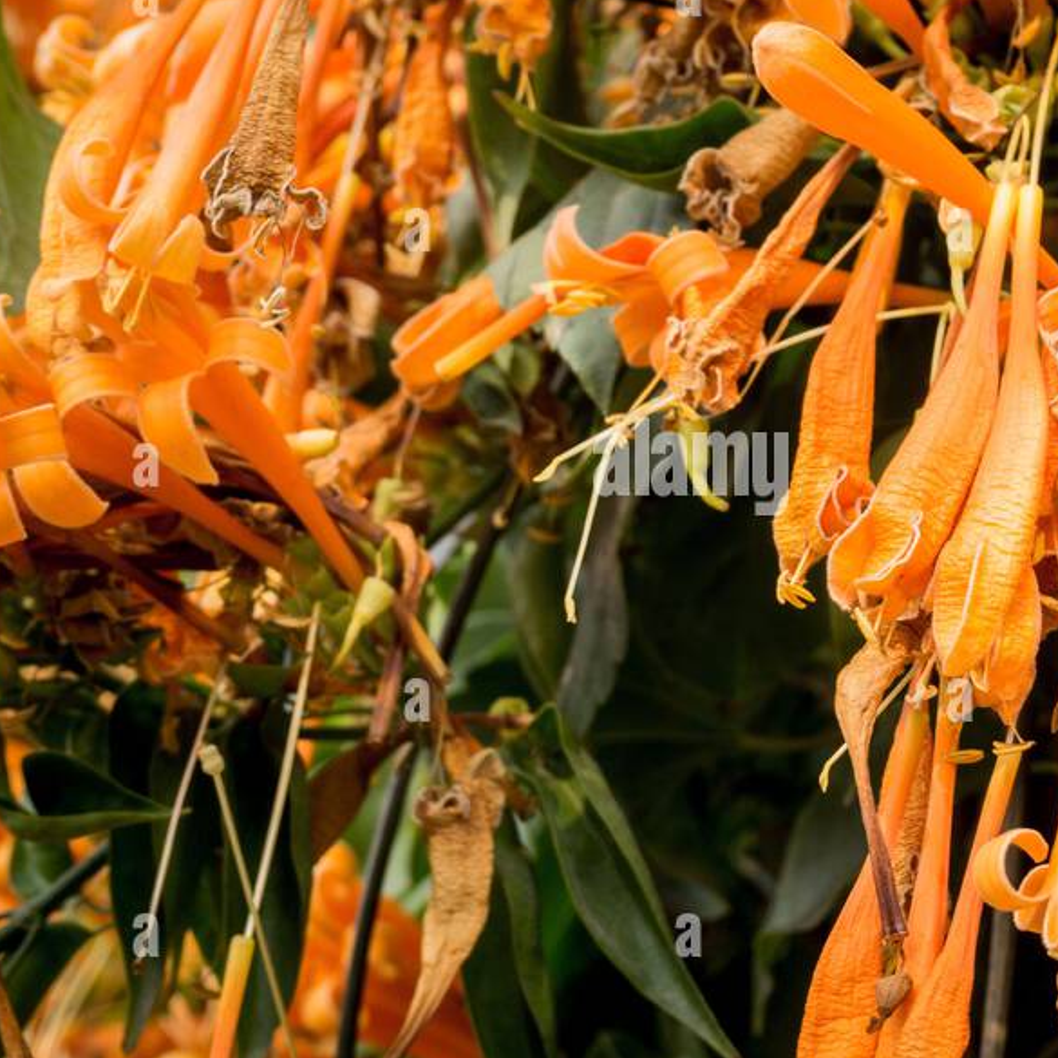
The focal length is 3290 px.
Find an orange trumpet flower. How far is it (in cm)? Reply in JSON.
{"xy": [999, 510], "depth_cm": 36.8}
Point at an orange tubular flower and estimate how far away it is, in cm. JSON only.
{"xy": [847, 1011], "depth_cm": 37.6}
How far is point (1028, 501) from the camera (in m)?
0.368
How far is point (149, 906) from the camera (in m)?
0.478
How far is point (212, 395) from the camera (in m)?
0.435
